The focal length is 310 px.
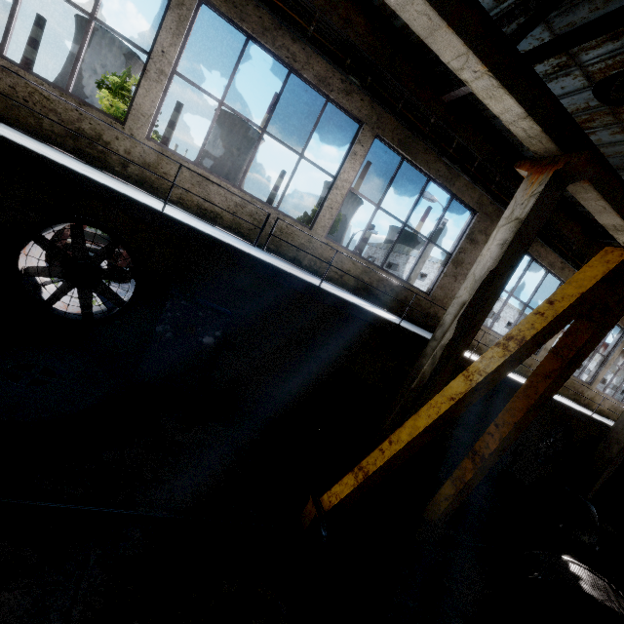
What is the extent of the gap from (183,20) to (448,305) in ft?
29.3

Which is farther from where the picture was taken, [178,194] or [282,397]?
[282,397]

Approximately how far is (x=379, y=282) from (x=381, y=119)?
12.5 ft

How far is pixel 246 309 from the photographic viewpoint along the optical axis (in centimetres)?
751

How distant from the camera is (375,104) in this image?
6.93 m

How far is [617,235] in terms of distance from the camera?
21.9ft

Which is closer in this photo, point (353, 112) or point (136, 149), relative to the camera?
point (136, 149)

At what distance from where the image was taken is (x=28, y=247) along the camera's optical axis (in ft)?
19.6

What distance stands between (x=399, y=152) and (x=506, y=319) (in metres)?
42.7

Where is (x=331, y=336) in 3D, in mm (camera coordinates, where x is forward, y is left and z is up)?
(8469, -543, -675)

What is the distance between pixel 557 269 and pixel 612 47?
682 cm

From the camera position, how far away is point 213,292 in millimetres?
7141

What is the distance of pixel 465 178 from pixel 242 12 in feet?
20.3

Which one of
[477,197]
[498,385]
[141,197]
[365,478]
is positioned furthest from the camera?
[498,385]

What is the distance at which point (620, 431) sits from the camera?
30.1 ft

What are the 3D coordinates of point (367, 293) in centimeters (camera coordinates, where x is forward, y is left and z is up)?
(838, -148, 48)

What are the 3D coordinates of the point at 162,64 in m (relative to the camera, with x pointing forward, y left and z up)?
(5.61, 2.69, 4.45)

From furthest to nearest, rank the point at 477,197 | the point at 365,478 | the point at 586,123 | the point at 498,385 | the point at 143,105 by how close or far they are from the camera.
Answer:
the point at 498,385
the point at 477,197
the point at 586,123
the point at 143,105
the point at 365,478

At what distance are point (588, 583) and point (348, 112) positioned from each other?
9.32 metres

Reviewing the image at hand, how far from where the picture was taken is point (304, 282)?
16.6ft

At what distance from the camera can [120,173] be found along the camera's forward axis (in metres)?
5.92

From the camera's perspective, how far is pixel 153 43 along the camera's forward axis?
5535mm

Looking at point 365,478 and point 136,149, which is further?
point 136,149
